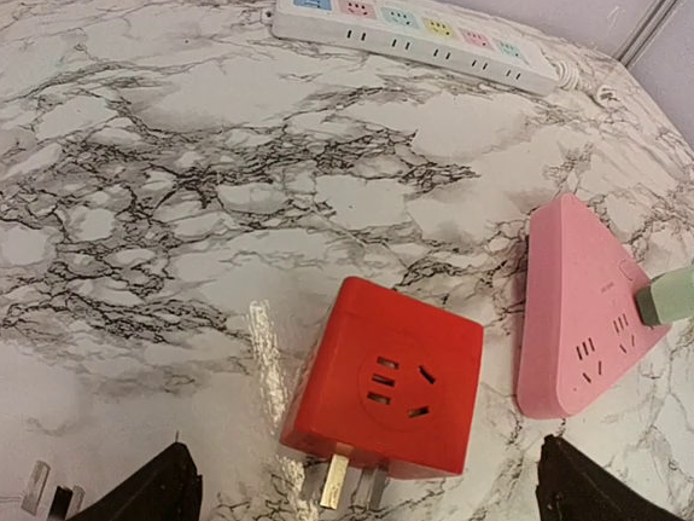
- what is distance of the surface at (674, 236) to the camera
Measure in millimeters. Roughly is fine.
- 340 millimeters.
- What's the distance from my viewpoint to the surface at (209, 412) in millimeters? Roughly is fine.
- 163 millimeters.
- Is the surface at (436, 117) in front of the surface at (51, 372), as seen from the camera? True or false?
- False.
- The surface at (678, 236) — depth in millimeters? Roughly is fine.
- 344 millimeters.
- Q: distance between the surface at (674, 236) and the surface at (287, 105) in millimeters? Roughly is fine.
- 408 millimeters.
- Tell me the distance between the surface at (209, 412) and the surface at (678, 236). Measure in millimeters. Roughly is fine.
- 469 millimeters.
